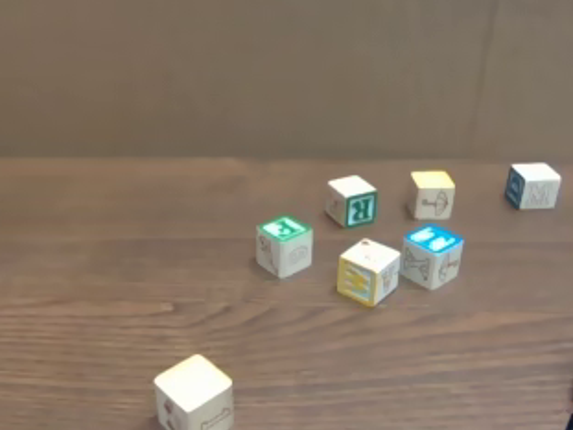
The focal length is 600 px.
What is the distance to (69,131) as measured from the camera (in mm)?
650

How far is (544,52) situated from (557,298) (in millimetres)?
268

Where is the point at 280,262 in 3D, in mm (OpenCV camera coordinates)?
(-5, 34, 426)

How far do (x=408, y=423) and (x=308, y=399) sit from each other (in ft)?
0.17

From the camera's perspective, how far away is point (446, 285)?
1.402 feet

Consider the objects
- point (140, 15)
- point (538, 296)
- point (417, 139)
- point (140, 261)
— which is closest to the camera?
point (538, 296)

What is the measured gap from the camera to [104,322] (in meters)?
0.38

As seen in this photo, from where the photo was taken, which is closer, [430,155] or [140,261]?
[140,261]

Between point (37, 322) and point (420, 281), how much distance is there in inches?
10.31

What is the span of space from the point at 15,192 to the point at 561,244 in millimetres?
477

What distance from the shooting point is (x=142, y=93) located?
0.62 meters

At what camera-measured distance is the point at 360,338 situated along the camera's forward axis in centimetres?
37.5

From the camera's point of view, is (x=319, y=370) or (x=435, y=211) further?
(x=435, y=211)

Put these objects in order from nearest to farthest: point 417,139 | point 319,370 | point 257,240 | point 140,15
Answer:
point 319,370 → point 257,240 → point 140,15 → point 417,139

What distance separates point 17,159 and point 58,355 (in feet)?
1.12

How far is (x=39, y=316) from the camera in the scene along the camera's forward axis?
0.39 m

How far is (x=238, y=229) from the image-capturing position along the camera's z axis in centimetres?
49.3

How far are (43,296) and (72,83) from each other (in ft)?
0.98

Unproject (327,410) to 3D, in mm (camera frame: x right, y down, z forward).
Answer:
(21, 105, 321)

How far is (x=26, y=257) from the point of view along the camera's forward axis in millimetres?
451

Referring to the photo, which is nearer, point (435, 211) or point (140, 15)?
point (435, 211)

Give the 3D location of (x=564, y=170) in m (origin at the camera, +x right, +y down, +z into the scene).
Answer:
(0.267, -0.042, 0.602)

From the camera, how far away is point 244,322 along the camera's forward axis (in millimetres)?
387
